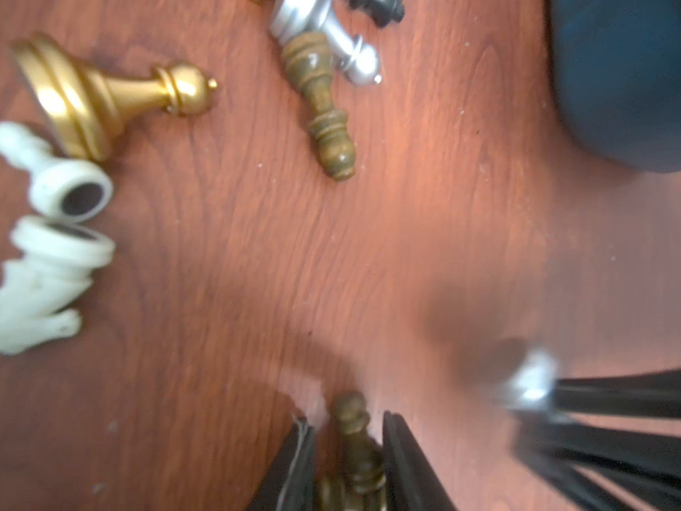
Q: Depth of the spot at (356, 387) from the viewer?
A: 10.4 centimeters
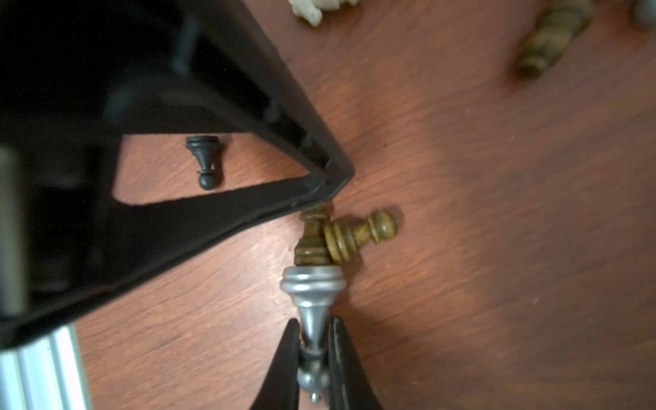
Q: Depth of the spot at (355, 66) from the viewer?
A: 9.8 centimeters
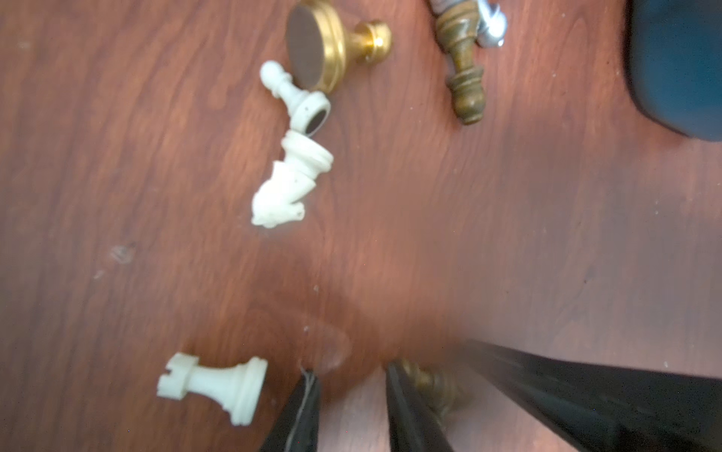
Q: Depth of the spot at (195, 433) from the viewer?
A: 8.4 centimeters
